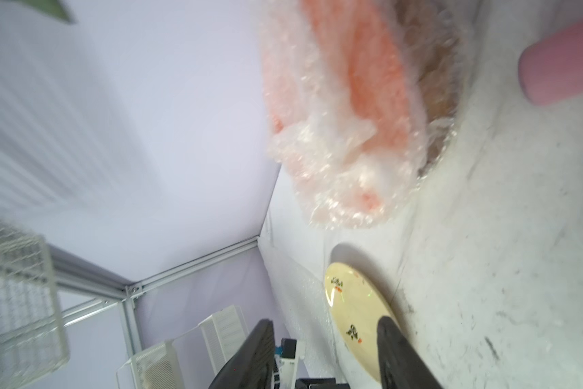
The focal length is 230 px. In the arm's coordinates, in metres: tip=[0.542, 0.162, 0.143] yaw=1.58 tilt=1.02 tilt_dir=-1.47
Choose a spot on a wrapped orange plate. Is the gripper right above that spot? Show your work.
Wrapped orange plate: at (375, 70)
Spot straight below the gripper: (484, 230)
Offset right in the picture ≈ -0.049 m
Offset up in the picture ≈ 0.086 m
Picture right, in the arm's axes = (cos(yaw), sin(yaw)) = (cos(1.58), sin(1.58)) = (-0.009, 1.000)
Picture up, in the arm's axes = (-sin(yaw), cos(yaw)) = (-1.000, -0.009)
Move = offset right × picture right + offset up × picture up = -0.049 × (-0.009, 1.000) + 0.086 × (-1.000, -0.009) = (-0.086, -0.050) m
Goal = tip + move = (0.542, 0.162) + (-0.086, -0.050) = (0.456, 0.112) m
Distance to move = √((-0.086)² + (-0.050)²) = 0.099 m
Lined up (within 0.02 m)? 0.099 ≥ 0.02, so no
